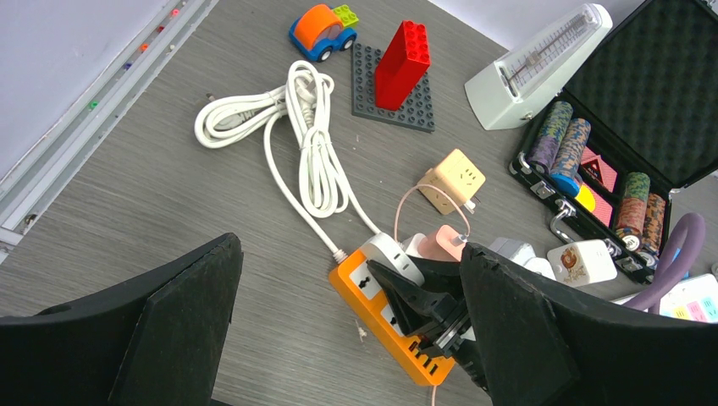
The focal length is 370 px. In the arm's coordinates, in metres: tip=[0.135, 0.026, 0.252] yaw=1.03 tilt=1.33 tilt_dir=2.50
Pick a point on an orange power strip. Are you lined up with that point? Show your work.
Orange power strip: pixel (427, 370)
Where the gripper would land if lowered straight down: (261, 322)
Gap right in the picture ≈ 0.170 m
Gap up in the picture ≈ -0.042 m
Picture right, in the arm's axes = (cos(yaw), sin(yaw)) = (cos(1.03), sin(1.03)) = (0.515, 0.857)
Picture up, in the arm's axes = (-sin(yaw), cos(yaw)) = (-0.857, 0.515)
Move = gap right × picture right + gap up × picture up = 0.170 × (0.515, 0.857) + (-0.042) × (-0.857, 0.515) = (0.124, 0.124) m
Target = tip + move = (0.135, 0.026) + (0.124, 0.124) = (0.259, 0.150) m
Length of the move = √(0.124² + 0.124²) = 0.175 m
Lined up (within 0.02 m)? 0.175 ≥ 0.02, so no
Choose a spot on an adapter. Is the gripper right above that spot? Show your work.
Adapter: pixel (455, 175)
Where the gripper would land if lowered straight down: (261, 322)
Gap right in the picture ≈ 0.207 m
Gap up in the picture ≈ 0.177 m
Picture right, in the arm's axes = (cos(yaw), sin(yaw)) = (cos(1.03), sin(1.03)) = (0.515, 0.857)
Picture up, in the arm's axes = (-sin(yaw), cos(yaw)) = (-0.857, 0.515)
Move = gap right × picture right + gap up × picture up = 0.207 × (0.515, 0.857) + 0.177 × (-0.857, 0.515) = (-0.045, 0.269) m
Target = tip + move = (0.135, 0.026) + (-0.045, 0.269) = (0.090, 0.295) m
Length of the move = √((-0.045)² + 0.269²) = 0.273 m
Lined up (within 0.02 m)? 0.273 ≥ 0.02, so no
